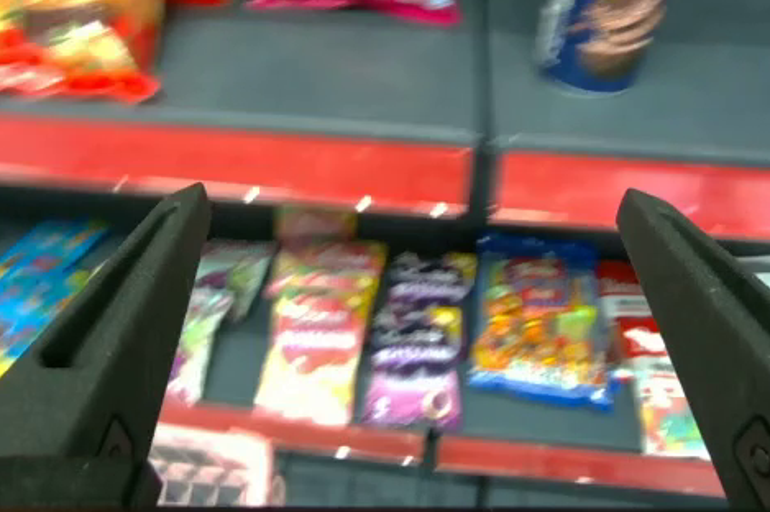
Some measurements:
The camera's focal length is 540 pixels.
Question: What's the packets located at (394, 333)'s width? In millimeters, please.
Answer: That'd be about 117 mm.

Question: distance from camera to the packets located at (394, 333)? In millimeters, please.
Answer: Roughly 685 mm from the viewpoint.

